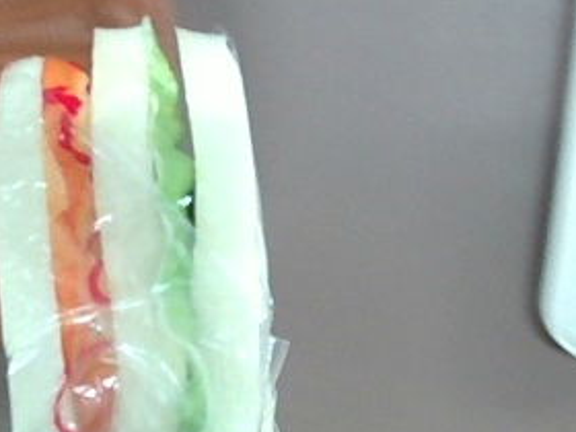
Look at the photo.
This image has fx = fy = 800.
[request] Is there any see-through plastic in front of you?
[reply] Yes, there is some clear plastic wrap in view.
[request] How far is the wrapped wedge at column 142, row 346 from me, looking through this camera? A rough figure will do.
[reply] It's about 13 centimeters away.
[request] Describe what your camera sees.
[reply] A sandwich in clear plastic wrap is on the left, with white bread and layers of orange and green filling. It is against a plain grey surface, and part of a pale object with a rounded corner shows at the right edge.
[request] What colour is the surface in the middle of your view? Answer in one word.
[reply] Grey
